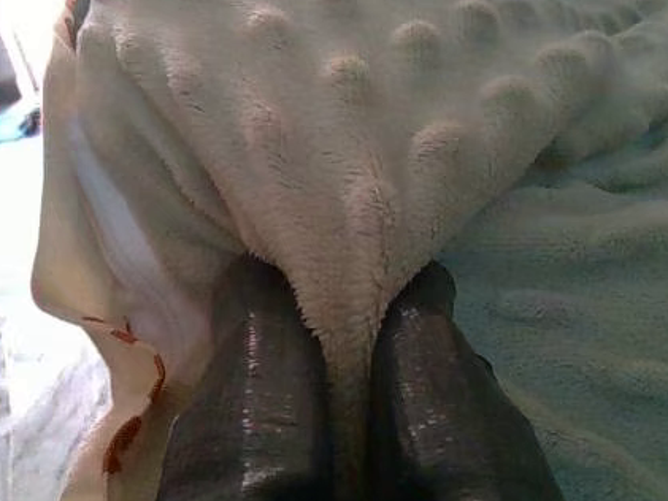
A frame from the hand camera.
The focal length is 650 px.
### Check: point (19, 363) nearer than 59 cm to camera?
No.

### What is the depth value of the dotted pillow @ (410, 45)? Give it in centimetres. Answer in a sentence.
The dotted pillow @ (410, 45) lies at roughly 10.1 cm from the camera.

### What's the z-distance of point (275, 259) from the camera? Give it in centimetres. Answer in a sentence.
From where the picture was taken, point (275, 259) is about 7.9 cm away.

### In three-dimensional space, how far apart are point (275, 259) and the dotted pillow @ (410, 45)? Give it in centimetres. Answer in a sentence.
The Euclidean distance from point (275, 259) to the dotted pillow @ (410, 45) measures 4.4 cm.

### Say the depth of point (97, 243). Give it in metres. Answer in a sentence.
The distance between the lens and point (97, 243) is 0.120 m.

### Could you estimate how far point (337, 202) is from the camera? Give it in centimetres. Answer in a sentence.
Point (337, 202) is at a depth of 8.0 cm.

